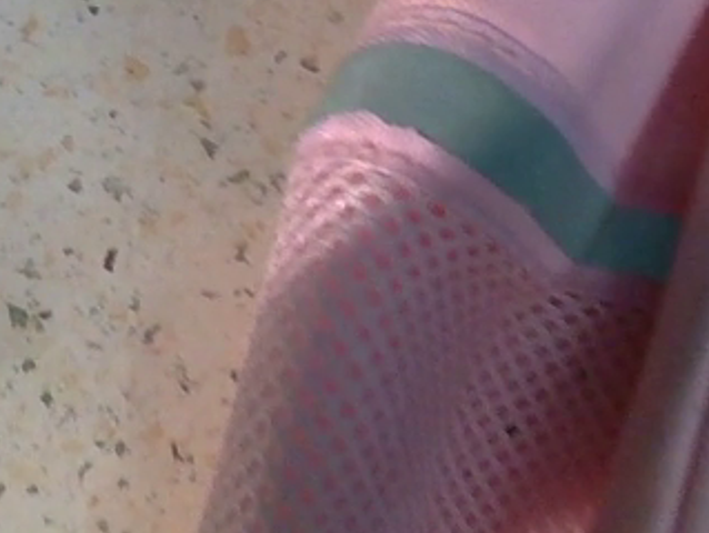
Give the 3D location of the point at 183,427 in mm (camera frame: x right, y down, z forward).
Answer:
(-27, 25, 133)

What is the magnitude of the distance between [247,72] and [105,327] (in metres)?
0.045

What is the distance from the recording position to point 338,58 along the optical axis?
5.62 inches

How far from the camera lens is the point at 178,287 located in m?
0.132

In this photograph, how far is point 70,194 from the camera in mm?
123

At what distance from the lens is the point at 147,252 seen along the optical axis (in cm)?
12.9

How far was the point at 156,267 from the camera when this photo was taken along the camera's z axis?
13.0cm

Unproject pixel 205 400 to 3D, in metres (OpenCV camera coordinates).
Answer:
(-0.024, 0.021, 0.135)

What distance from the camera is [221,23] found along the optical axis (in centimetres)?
13.3

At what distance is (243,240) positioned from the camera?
0.448 ft

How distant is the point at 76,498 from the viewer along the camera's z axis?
125mm

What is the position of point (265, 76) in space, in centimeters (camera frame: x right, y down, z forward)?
(-1.4, -3.0, 13.7)

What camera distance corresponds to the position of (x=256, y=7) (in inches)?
5.36
